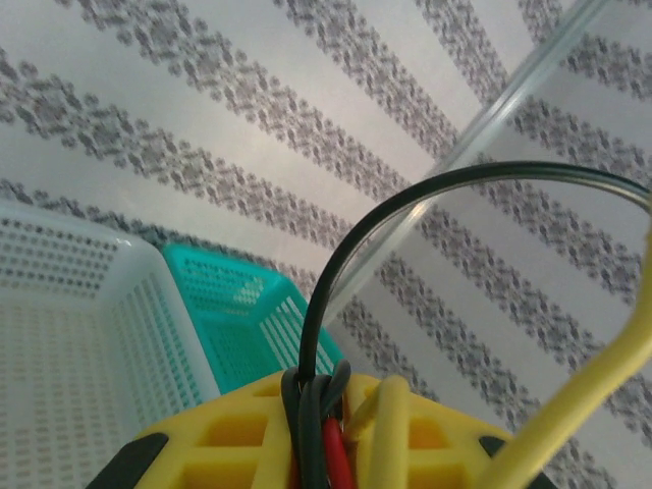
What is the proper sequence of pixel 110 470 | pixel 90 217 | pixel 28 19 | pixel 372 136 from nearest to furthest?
pixel 110 470
pixel 28 19
pixel 90 217
pixel 372 136

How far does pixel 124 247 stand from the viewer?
19.81 inches

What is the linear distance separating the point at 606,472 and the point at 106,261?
751mm

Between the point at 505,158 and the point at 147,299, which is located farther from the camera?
the point at 505,158

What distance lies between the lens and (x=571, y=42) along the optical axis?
729 millimetres

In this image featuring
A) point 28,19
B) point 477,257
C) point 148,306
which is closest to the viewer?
point 28,19

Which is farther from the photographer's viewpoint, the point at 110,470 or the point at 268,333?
the point at 268,333

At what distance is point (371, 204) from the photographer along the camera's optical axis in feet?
2.628

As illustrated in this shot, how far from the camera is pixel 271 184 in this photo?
2.114ft

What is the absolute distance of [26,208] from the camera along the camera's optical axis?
1.389 feet

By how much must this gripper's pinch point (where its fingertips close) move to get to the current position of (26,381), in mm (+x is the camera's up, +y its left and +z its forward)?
(-95, 285, 291)

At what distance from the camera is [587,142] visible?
68.3cm

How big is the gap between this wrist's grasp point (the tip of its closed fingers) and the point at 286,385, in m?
0.015

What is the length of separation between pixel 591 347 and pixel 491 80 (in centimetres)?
49.6

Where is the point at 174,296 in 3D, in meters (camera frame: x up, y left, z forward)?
(-0.058, 0.171, 0.474)

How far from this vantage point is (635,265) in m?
0.605

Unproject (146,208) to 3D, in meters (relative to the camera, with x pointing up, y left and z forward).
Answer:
(0.055, 0.241, 0.555)

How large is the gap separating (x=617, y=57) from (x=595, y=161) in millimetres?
187

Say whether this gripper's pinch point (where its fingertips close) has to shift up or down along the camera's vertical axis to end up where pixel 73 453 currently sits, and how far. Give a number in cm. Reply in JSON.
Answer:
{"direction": "down", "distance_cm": 15.4}

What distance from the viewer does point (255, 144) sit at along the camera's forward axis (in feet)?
1.906

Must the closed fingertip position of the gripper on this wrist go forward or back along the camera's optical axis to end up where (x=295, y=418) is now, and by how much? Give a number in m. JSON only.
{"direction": "back", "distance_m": 0.023}

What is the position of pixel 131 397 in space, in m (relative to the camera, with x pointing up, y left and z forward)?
(-0.163, 0.204, 0.432)

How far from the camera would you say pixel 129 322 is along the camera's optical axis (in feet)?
1.590

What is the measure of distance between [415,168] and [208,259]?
1.448 ft

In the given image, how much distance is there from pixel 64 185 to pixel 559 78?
0.829m

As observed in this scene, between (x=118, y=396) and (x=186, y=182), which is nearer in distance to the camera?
(x=118, y=396)

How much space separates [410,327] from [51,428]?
2.039 feet
